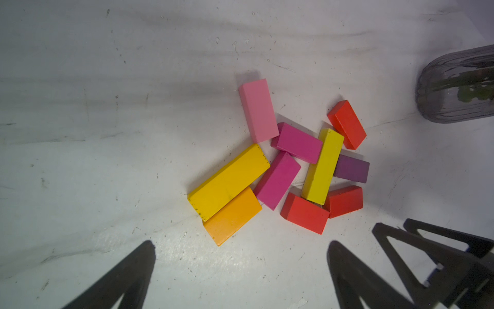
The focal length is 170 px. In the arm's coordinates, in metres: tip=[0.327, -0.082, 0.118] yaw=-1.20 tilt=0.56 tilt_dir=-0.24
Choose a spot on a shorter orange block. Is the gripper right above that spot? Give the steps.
Shorter orange block: at (222, 225)
Where the gripper would land: (215, 204)
Error right in the image ≈ 0.007 m
Error up in the image ≈ -0.022 m
Image right, in the arm's axes = (cos(yaw), sin(yaw)) = (cos(-1.20), sin(-1.20)) = (0.362, -0.932)
Image up, in the arm's axes = (-sin(yaw), cos(yaw)) = (0.932, 0.362)
Move = error right × image right + error up × image up = 0.007 × (0.362, -0.932) + (-0.022) × (0.932, 0.362) = (-0.018, -0.014) m
Target = tip + move = (0.327, -0.082) + (-0.018, -0.014) = (0.309, -0.096) m
Length of the move = √((-0.018)² + (-0.014)²) = 0.023 m
Lined up (within 0.02 m)? 0.023 ≥ 0.02, so no
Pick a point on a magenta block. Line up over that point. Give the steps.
Magenta block: at (275, 182)
Where the gripper would land: (215, 204)
Error right in the image ≈ 0.069 m
Error up in the image ≈ 0.016 m
Image right, in the arm's axes = (cos(yaw), sin(yaw)) = (cos(-1.20), sin(-1.20)) = (0.362, -0.932)
Image up, in the arm's axes = (-sin(yaw), cos(yaw)) = (0.932, 0.362)
Move = error right × image right + error up × image up = 0.069 × (0.362, -0.932) + 0.016 × (0.932, 0.362) = (0.040, -0.059) m
Target = tip + move = (0.327, -0.082) + (0.040, -0.059) = (0.367, -0.141) m
Length of the move = √(0.040² + (-0.059)²) = 0.071 m
Already lined up (within 0.02 m)? 0.071 ≥ 0.02, so no
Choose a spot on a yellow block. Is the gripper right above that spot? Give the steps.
Yellow block: at (218, 190)
Where the gripper would land: (215, 204)
Error right in the image ≈ 0.004 m
Error up in the image ≈ 0.013 m
Image right, in the arm's axes = (cos(yaw), sin(yaw)) = (cos(-1.20), sin(-1.20)) = (0.362, -0.932)
Image up, in the arm's axes = (-sin(yaw), cos(yaw)) = (0.932, 0.362)
Move = error right × image right + error up × image up = 0.004 × (0.362, -0.932) + 0.013 × (0.932, 0.362) = (0.014, 0.001) m
Target = tip + move = (0.327, -0.082) + (0.014, 0.001) = (0.341, -0.081) m
Length of the move = √(0.014² + 0.001²) = 0.014 m
Lined up (within 0.02 m)? 0.014 < 0.02, so yes
